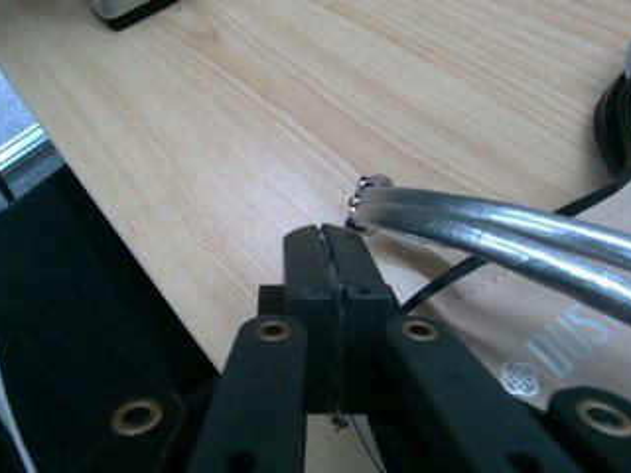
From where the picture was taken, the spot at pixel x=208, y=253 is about 16.2 centimetres away.
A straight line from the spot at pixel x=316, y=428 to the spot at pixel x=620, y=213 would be 9.9 centimetres long.
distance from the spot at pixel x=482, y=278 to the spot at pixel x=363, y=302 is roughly 4.9 centimetres
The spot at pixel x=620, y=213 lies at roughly 11.5 centimetres from the camera.
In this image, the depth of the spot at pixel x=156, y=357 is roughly 21.0 centimetres.
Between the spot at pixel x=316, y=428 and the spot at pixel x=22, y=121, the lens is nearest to the spot at pixel x=316, y=428.
